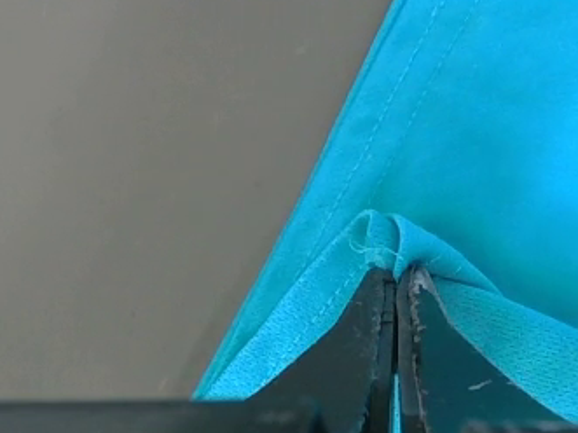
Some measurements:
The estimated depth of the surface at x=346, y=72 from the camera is 19 centimetres.
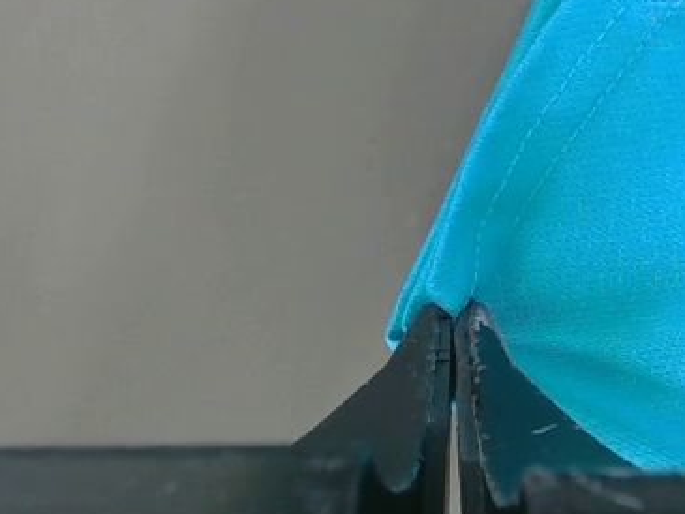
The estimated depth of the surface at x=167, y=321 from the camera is 20 centimetres.
